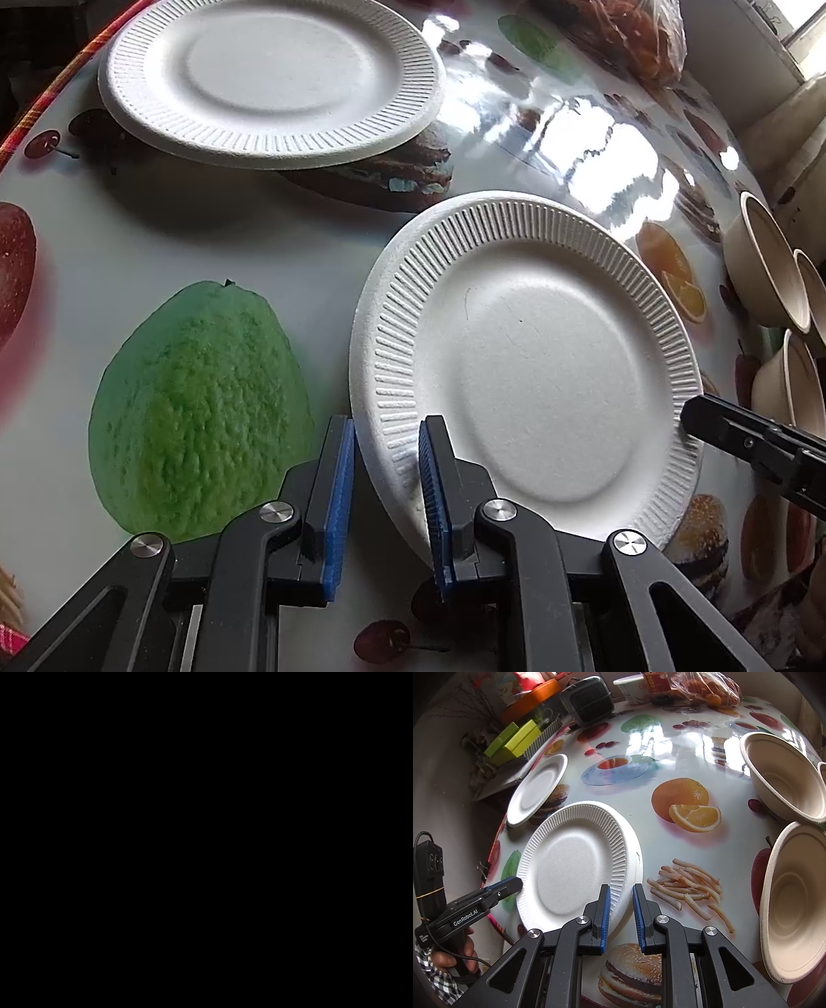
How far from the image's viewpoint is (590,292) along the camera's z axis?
0.194 m

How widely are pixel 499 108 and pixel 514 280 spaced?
0.132 metres

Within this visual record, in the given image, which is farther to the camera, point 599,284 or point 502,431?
point 599,284

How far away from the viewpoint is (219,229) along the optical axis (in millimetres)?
144

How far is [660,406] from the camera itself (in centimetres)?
18.3

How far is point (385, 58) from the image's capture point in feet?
0.652

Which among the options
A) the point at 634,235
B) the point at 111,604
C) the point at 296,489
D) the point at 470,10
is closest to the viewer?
the point at 111,604

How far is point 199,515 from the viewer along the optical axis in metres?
0.112

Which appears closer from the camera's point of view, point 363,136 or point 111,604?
point 111,604

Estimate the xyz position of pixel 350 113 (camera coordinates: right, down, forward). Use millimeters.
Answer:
(-27, -100, 174)

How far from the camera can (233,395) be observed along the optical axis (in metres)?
0.128

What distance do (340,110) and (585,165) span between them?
0.168 metres

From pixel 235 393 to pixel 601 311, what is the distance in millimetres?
165

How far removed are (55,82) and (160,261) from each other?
13.7 cm

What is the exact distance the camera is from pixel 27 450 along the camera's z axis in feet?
0.303

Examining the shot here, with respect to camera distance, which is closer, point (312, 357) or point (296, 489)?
point (296, 489)

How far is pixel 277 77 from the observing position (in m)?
0.172

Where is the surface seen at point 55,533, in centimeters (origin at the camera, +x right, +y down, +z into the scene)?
(-11.0, 6.4, 8.9)

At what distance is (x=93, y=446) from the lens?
4.11 inches

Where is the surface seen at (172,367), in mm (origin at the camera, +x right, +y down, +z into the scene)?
(-77, 11, 123)

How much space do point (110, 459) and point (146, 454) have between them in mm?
13

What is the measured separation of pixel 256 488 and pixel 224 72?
0.184m

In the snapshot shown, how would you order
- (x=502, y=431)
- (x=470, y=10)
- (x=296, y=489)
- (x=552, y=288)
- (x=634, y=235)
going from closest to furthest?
(x=296, y=489)
(x=502, y=431)
(x=552, y=288)
(x=634, y=235)
(x=470, y=10)
